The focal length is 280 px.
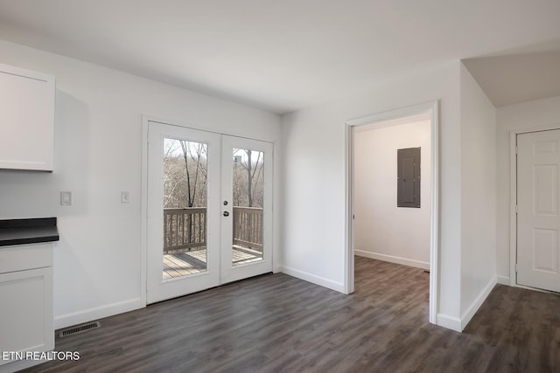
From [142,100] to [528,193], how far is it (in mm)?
4965

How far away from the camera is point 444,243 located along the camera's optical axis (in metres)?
2.61

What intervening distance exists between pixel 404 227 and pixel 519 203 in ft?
5.21

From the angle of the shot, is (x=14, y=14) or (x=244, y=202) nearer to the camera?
(x=14, y=14)

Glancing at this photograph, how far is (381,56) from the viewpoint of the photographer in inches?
97.8

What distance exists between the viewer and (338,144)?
11.7 feet

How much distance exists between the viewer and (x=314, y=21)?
1.97 metres

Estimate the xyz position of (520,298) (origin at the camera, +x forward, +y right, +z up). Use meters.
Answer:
(3.37, 2.92, -1.36)

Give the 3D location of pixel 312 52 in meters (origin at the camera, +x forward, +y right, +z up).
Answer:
(2.43, 0.29, 1.18)

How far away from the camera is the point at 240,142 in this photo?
3.85 m

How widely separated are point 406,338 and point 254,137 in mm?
2974

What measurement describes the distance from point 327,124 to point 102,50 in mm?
2563

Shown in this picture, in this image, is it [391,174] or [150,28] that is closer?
[150,28]

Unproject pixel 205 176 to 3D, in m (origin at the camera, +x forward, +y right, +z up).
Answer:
(3.50, -0.95, 0.13)

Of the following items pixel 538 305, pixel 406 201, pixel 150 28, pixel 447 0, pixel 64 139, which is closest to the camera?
pixel 447 0

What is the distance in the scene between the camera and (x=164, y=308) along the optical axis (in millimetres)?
2932

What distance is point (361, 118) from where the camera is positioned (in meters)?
3.29

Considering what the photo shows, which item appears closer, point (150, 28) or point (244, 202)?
point (150, 28)

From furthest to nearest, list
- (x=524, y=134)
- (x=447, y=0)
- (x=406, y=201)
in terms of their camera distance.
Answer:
(x=406, y=201) > (x=524, y=134) > (x=447, y=0)

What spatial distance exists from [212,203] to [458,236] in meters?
2.71

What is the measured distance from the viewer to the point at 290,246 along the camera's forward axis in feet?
13.8

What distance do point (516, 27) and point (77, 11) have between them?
310 cm

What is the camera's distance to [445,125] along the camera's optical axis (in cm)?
260
